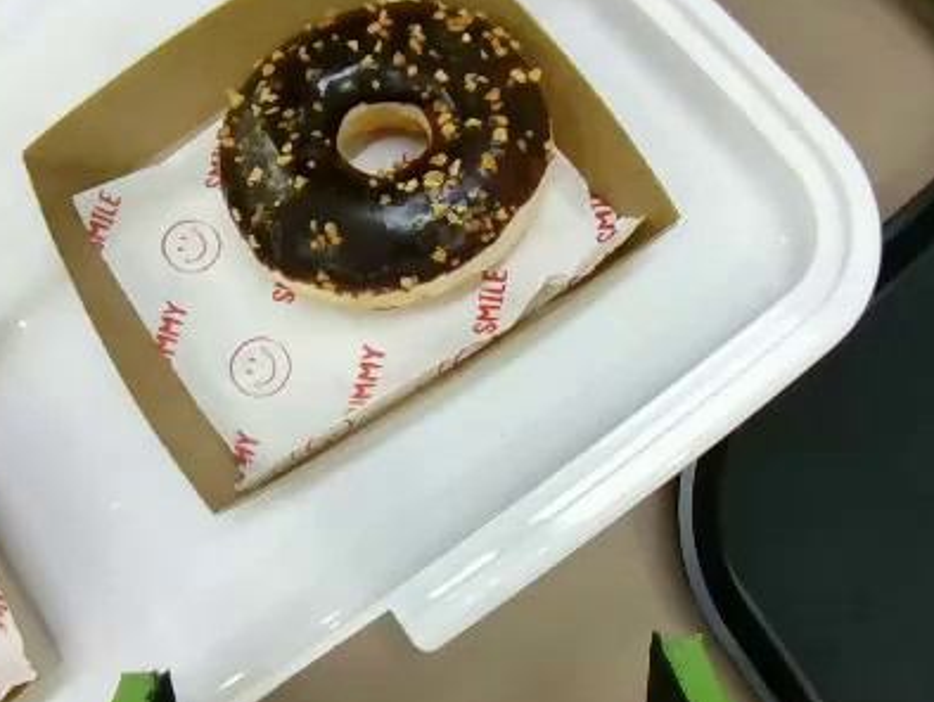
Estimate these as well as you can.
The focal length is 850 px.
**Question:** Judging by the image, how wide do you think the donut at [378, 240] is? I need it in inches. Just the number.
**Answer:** 3.6

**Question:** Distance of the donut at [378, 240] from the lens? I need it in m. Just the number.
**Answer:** 0.212

